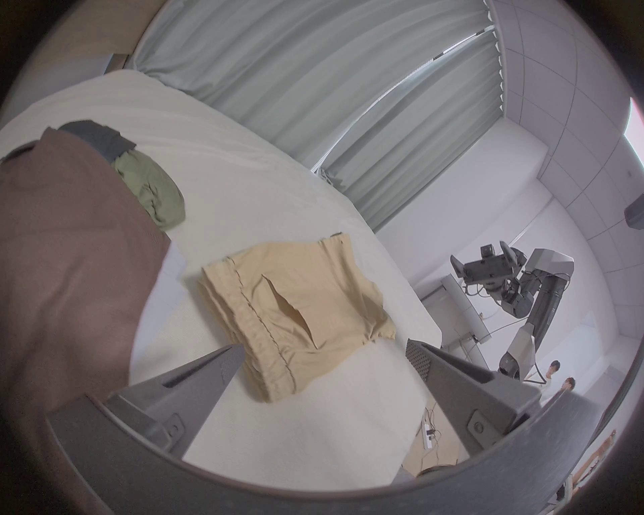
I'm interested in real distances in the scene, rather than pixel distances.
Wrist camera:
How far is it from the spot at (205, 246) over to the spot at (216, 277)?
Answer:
roughly 9 centimeters
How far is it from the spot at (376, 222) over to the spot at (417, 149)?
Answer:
roughly 100 centimeters
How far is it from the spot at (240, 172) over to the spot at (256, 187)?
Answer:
roughly 7 centimeters
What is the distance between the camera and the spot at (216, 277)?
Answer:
That's 15 centimeters.
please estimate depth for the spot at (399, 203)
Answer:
Its depth is about 201 centimeters.
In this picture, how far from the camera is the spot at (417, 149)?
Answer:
Depth: 147 centimeters.
